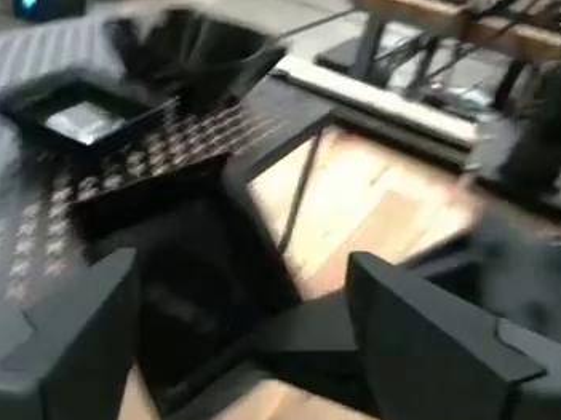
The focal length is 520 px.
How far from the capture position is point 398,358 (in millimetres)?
90

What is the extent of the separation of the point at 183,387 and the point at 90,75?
0.18 m

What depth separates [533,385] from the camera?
0.06 meters

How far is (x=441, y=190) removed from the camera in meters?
0.59

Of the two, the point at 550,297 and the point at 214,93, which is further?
the point at 214,93

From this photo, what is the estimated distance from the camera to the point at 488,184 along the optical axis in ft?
1.97

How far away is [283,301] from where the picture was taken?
0.15 metres

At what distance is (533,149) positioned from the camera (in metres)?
0.59

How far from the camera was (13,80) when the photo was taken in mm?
286

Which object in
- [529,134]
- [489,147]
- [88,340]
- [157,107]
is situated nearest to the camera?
[88,340]

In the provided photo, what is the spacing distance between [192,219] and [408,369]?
8.2 centimetres

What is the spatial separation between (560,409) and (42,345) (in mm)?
58

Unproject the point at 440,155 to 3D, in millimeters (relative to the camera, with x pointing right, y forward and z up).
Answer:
(183, 635, 64)

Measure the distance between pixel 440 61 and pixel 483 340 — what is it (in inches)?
112.91

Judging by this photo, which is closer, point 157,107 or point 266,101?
point 157,107

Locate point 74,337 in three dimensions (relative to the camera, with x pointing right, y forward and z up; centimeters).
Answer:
(-2.7, 6.4, -1.7)

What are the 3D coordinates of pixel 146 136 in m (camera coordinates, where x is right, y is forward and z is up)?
(-0.070, 0.262, 0.038)

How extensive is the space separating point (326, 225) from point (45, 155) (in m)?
0.30

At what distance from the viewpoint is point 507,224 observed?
0.16 metres

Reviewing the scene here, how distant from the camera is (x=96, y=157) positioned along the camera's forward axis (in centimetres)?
21.5

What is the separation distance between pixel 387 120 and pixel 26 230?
560mm

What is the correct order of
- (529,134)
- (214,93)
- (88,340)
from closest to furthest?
(88,340) → (214,93) → (529,134)

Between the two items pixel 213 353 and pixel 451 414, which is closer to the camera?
pixel 451 414
